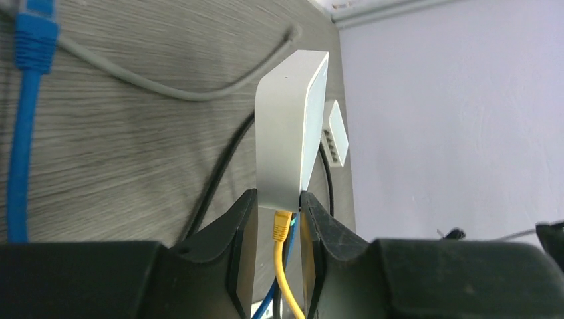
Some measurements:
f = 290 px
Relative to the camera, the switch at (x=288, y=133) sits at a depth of 12.5 centimeters.
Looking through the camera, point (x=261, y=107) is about 12.1 centimeters away.
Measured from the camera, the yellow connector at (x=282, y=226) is 18.1 centimeters away.
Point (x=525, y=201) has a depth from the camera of 57.5 centimeters.
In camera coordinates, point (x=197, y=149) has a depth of 22.0 centimeters.
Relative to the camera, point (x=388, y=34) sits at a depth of 62.2 centimeters.
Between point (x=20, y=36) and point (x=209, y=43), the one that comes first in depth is point (x=20, y=36).
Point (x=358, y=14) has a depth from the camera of 62.3 centimeters.
